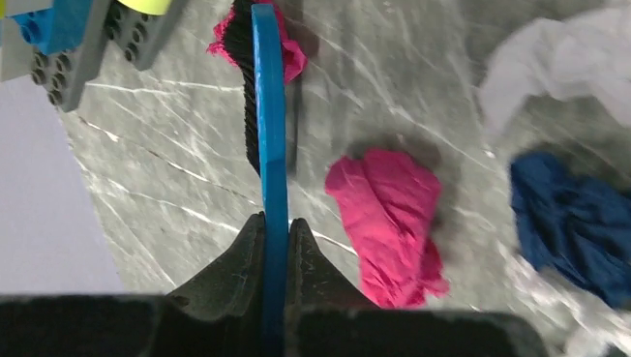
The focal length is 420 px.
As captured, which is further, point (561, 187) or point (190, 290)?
point (561, 187)

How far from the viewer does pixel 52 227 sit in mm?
427

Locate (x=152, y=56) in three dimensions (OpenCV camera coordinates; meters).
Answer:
(-0.093, -0.069, 0.233)

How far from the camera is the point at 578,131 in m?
0.14

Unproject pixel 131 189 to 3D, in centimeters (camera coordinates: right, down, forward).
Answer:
(-16.6, 1.0, 37.0)

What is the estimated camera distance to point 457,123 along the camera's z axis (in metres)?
0.17

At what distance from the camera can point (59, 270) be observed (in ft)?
1.48

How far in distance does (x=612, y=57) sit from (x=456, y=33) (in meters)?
0.05

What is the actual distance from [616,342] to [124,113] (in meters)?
0.32

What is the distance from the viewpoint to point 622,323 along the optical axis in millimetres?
156

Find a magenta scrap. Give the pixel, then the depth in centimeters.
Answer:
(295, 50), 17.8 centimeters

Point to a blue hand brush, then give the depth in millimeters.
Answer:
[269, 126], 121 millimeters

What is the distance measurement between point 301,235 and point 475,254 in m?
0.10

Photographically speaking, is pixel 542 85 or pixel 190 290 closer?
pixel 190 290

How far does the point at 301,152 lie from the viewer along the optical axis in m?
0.22

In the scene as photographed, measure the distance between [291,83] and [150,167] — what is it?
17.7 cm

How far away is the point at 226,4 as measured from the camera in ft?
0.67

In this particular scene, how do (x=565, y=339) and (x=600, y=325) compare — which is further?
(x=565, y=339)

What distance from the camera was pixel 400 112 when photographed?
0.584 ft
